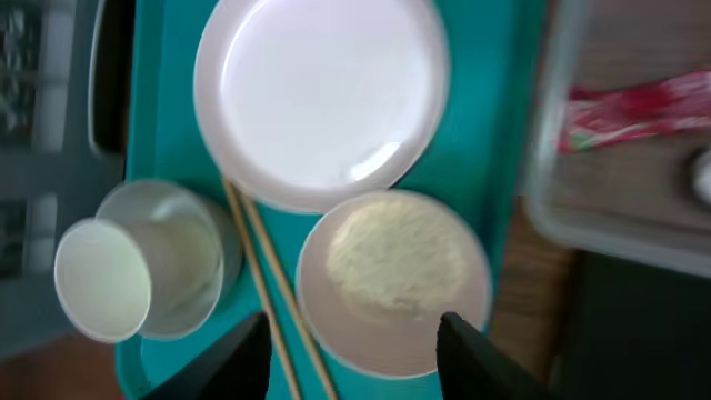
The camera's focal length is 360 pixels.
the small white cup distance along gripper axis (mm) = 111
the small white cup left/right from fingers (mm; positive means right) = -135
